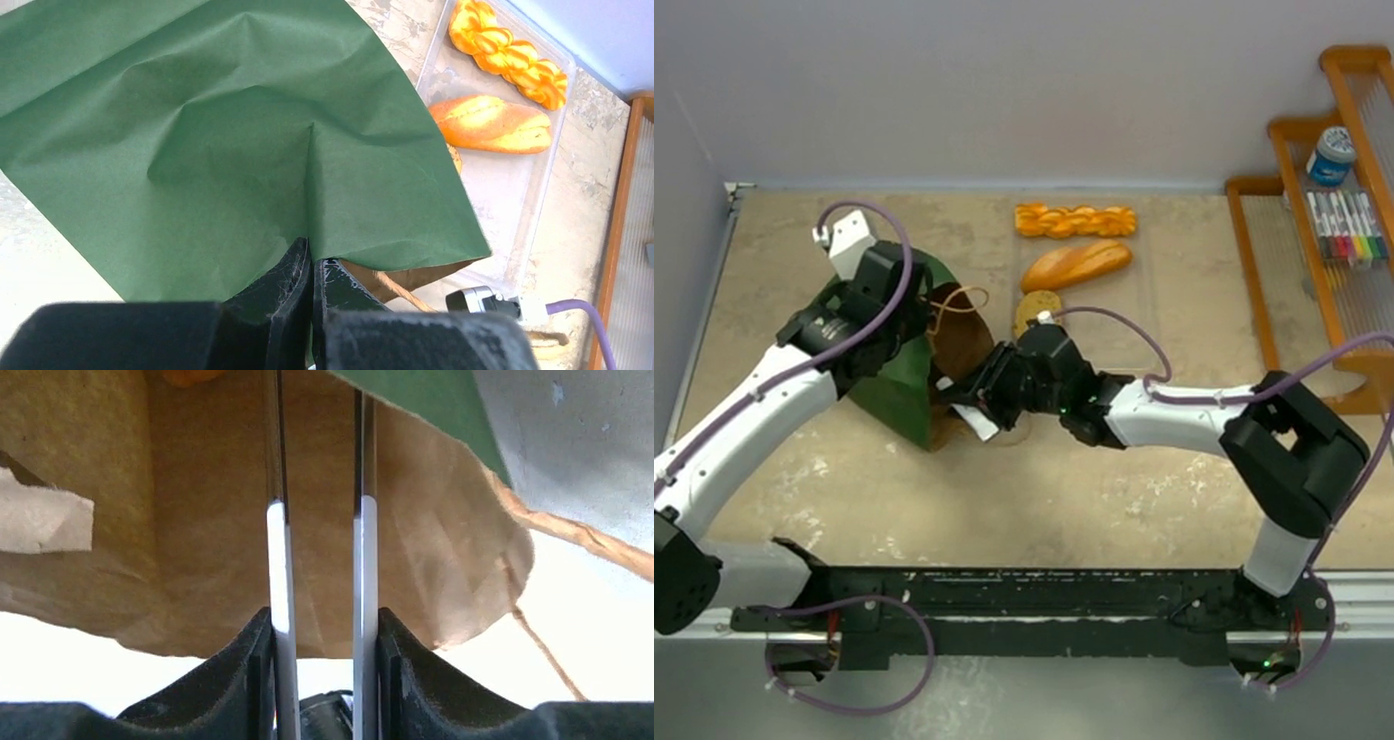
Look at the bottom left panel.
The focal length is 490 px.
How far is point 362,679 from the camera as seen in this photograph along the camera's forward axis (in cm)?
11.9

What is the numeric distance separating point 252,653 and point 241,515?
0.268 ft

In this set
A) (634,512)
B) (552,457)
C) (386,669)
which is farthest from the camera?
(552,457)

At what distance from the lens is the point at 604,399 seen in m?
0.162

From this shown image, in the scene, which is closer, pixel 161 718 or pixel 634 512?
pixel 161 718

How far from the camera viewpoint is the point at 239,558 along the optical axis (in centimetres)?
17.2

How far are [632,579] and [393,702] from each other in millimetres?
140

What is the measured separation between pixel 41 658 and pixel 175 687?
595 millimetres

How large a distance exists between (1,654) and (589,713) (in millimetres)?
672

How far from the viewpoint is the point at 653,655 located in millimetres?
189

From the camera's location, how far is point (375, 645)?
4.68 inches

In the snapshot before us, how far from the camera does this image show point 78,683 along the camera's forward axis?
60.1 cm

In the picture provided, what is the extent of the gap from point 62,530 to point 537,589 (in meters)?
0.209

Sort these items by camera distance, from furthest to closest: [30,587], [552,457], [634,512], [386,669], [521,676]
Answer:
[521,676] > [552,457] > [634,512] > [30,587] > [386,669]

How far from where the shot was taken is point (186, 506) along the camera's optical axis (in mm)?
176

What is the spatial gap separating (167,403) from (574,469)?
6.23 inches

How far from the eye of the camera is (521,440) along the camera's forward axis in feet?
0.674

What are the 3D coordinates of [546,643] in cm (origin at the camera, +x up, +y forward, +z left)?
(-4.6, 25.1, -11.5)

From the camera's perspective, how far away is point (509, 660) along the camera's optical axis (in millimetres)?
293

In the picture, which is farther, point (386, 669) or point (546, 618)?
point (546, 618)

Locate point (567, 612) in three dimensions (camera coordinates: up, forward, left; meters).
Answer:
(-0.027, 0.225, -0.113)

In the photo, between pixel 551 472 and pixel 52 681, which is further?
pixel 52 681

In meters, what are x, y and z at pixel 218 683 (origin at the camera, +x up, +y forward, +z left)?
(-0.023, 0.087, 0.020)
